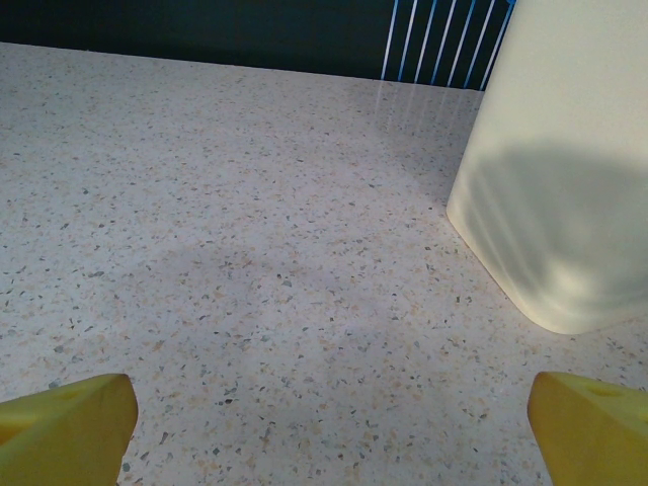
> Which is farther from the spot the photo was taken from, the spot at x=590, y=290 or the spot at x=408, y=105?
spot at x=408, y=105
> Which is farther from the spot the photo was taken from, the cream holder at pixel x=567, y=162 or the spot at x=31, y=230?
spot at x=31, y=230
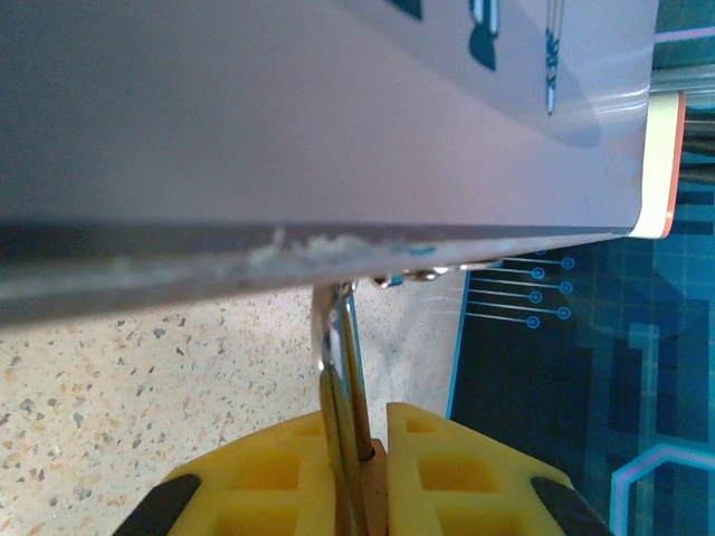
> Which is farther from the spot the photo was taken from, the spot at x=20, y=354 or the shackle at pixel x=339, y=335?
spot at x=20, y=354
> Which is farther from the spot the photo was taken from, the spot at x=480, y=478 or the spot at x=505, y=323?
spot at x=505, y=323
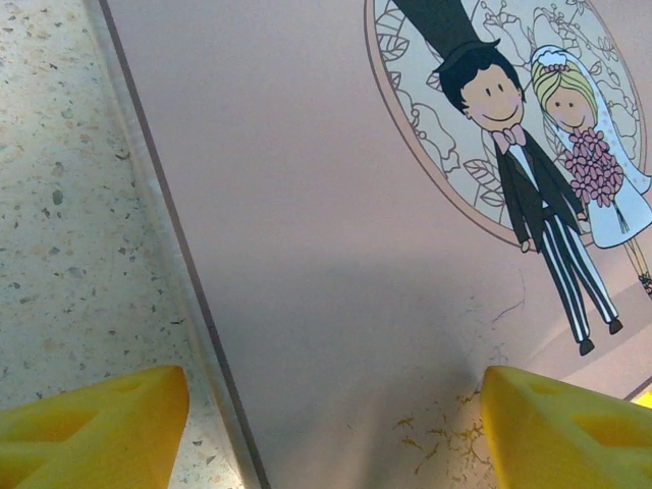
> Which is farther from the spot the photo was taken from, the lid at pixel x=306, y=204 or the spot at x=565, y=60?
spot at x=565, y=60
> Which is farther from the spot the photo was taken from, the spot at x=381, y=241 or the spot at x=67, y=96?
spot at x=67, y=96
